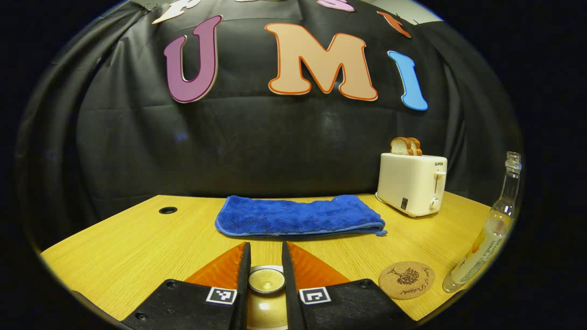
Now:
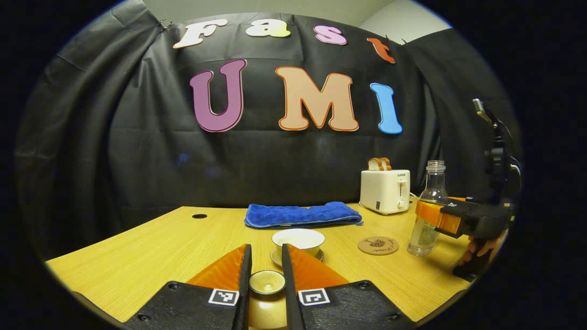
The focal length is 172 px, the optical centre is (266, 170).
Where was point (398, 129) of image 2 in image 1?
[424, 105]
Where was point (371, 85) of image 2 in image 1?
[389, 52]
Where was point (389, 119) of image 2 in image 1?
[413, 93]
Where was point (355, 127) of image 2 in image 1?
[373, 96]
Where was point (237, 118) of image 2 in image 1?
[211, 80]
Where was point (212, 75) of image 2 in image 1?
[186, 38]
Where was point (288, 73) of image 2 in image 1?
[282, 29]
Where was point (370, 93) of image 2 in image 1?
[389, 61]
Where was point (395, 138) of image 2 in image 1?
[420, 116]
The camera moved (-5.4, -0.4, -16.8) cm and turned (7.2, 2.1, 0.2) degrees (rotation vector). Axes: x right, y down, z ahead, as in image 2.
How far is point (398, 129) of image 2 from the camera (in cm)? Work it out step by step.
Match in image 1: (424, 105)
Lens distortion: too large to triangulate
Depth by eye ~ 60.6 cm
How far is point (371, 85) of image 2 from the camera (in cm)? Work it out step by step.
Match in image 1: (389, 52)
Lens distortion: too large to triangulate
Depth by eye ~ 60.4 cm
